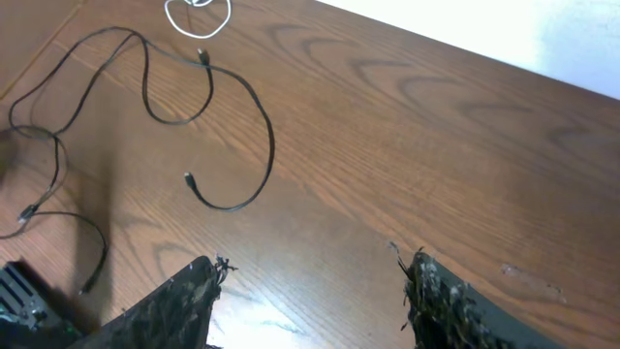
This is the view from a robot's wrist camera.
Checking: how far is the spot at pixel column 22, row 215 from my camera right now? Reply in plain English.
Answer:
I'd say 624 mm.
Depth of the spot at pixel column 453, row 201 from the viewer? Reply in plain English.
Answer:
I'd estimate 468 mm.
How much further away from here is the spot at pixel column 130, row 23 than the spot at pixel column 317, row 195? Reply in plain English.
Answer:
By about 218 mm.
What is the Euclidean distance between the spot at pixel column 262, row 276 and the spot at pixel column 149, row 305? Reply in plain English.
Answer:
That's roughly 448 mm.
